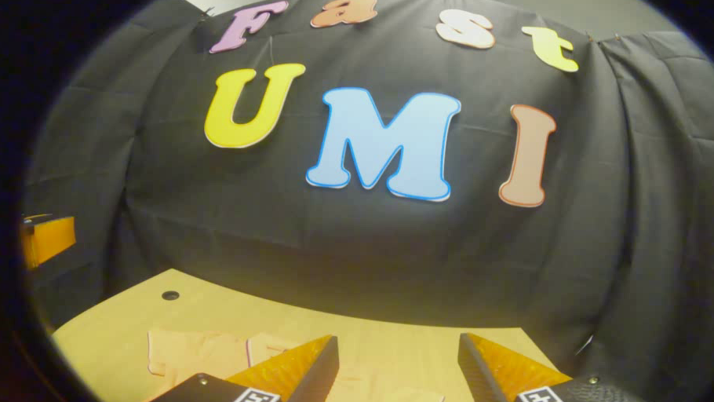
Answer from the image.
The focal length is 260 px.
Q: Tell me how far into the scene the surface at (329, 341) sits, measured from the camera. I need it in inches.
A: about 5.1 inches
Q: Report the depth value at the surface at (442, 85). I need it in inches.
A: about 22.3 inches
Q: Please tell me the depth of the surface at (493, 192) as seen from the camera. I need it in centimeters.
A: about 53.6 centimeters
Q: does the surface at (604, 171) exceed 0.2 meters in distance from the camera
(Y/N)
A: Y
